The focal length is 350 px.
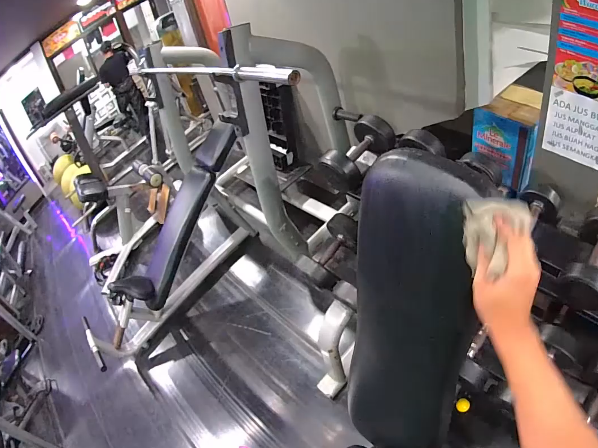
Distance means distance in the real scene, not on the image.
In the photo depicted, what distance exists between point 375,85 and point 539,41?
2.668 feet

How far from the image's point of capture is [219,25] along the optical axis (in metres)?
3.22

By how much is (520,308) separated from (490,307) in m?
0.04

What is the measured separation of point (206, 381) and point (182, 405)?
0.22 m

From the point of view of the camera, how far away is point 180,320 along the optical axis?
7.261ft

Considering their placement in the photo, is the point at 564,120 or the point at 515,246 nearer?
the point at 515,246

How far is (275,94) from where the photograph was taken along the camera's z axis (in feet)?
7.05

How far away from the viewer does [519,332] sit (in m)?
0.32

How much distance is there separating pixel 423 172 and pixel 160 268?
1912 mm

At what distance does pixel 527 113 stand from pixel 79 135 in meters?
3.90

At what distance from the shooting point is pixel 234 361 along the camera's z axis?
6.155 ft

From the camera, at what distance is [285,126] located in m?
2.26

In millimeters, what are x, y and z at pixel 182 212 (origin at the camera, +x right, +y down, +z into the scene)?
(-728, -82, 2070)

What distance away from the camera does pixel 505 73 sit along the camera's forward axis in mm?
1234

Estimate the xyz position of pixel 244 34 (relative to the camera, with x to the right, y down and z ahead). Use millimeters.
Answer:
(-275, -774, 1291)

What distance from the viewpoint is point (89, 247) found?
354.1 centimetres

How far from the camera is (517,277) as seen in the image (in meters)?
0.32

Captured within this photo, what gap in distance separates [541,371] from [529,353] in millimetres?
28

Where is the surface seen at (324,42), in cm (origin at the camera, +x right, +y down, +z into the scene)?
(8.1, -99.2, 173.0)
